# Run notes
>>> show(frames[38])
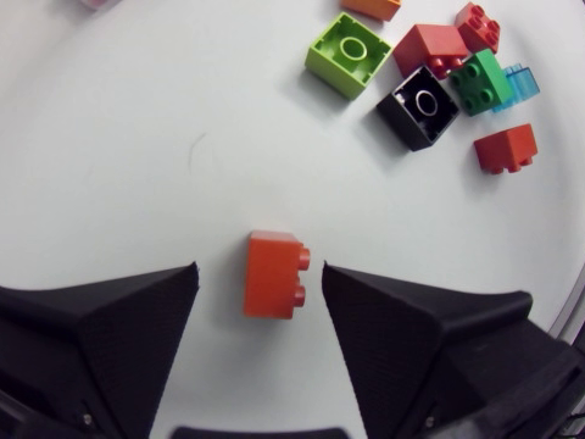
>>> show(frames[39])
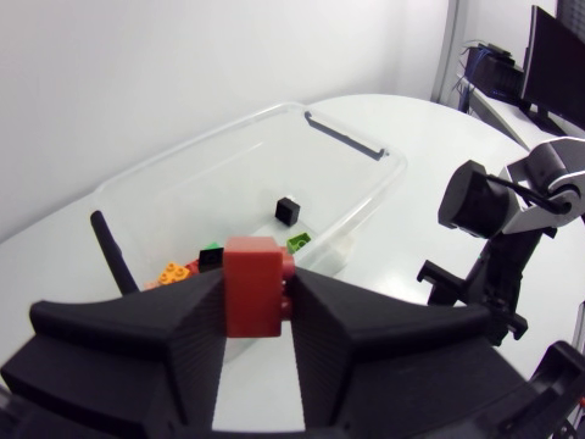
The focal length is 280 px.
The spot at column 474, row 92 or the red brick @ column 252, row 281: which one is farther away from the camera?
the spot at column 474, row 92
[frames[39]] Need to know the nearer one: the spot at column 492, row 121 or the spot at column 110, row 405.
the spot at column 110, row 405
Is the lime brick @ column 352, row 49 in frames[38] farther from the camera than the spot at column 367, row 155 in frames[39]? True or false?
false
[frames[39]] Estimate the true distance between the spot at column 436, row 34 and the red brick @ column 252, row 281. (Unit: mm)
roughly 1491 mm
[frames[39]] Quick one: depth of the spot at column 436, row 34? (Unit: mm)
roughly 1004 mm
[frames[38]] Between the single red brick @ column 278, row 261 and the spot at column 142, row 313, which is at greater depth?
the single red brick @ column 278, row 261
